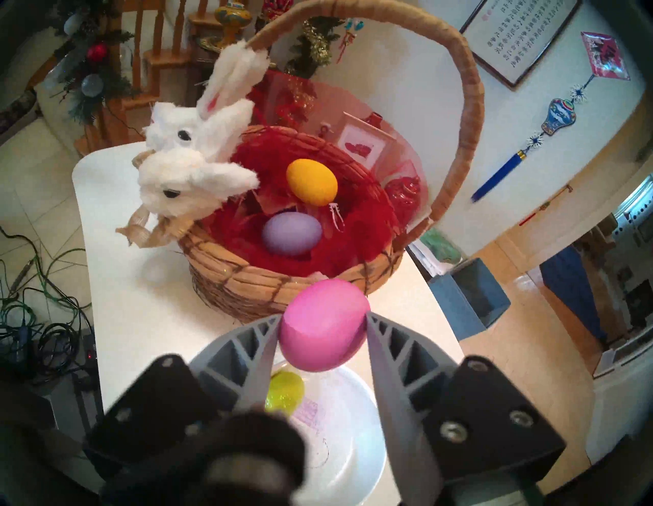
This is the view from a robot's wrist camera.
Query: i need the depth for the wicker basket located at (246, 283)
Result: ~170 mm
Query: i need the depth for the pink egg located at (323, 328)
Result: ~114 mm
Query: i need the depth for the spot at pixel (389, 121)
Result: ~1332 mm
Query: i need the depth for the spot at pixel (424, 239)
Result: ~1276 mm
Query: i need the depth for the spot at pixel (459, 457)
Result: ~43 mm
Query: i need the depth for the spot at pixel (540, 273)
Result: ~2442 mm
